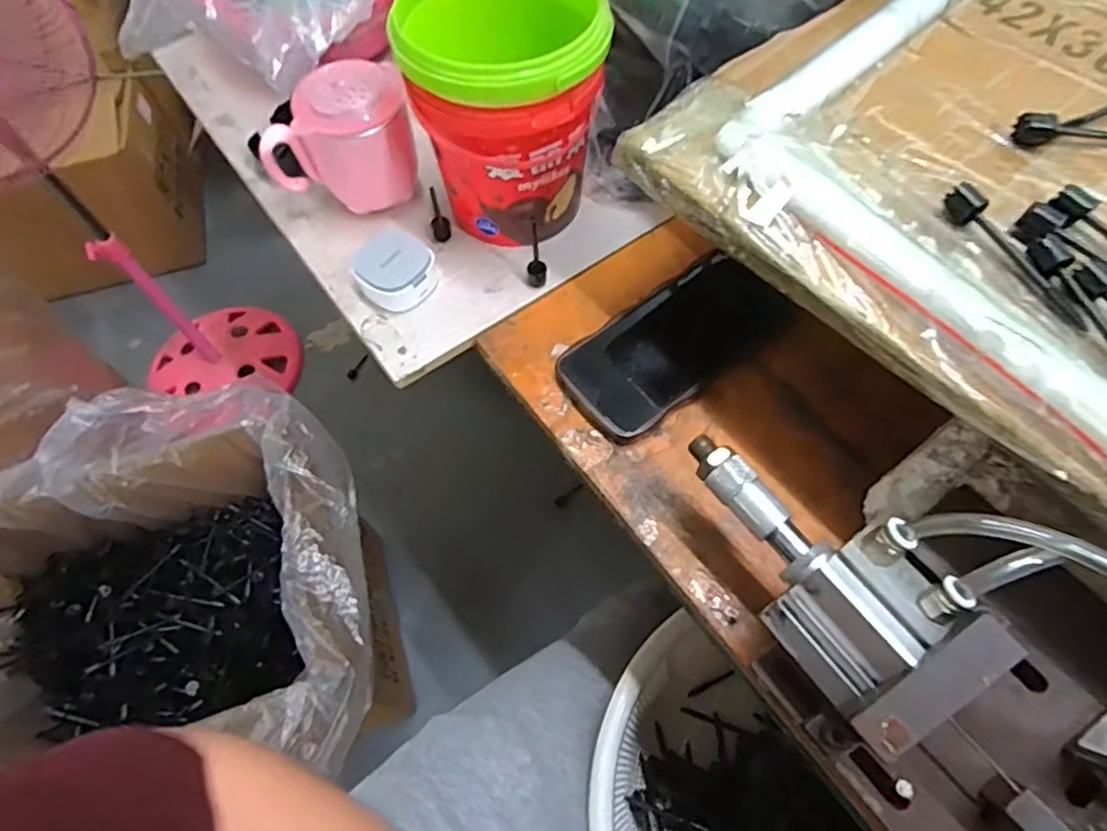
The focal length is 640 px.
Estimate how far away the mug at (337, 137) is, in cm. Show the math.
Edge pixels: (258, 144), (415, 144)
Actual size across the view: about 12.1 cm
Size in pixels = 415 - 258 = 157 px
Distance = focal length * actual size / size in pixels = 640 * 12.1 / 157 = 49.3 cm
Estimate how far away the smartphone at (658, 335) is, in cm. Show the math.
Edge pixels: (582, 414), (758, 277)
Actual size across the view: about 15.5 cm
Size in pixels = sqrt((758 - 582)^2 + (414 - 277)^2) = 223 px
Distance = focal length * actual size / size in pixels = 640 * 15.5 / 223 = 44.5 cm
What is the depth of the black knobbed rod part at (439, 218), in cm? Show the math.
Edge pixels: (432, 186), (443, 243)
Actual size across the view: about 4.7 cm
Size in pixels = sqrt((443 - 432)^2 + (243 - 186)^2) = 58 px
Distance = focal length * actual size / size in pixels = 640 * 4.7 / 58 = 51.9 cm
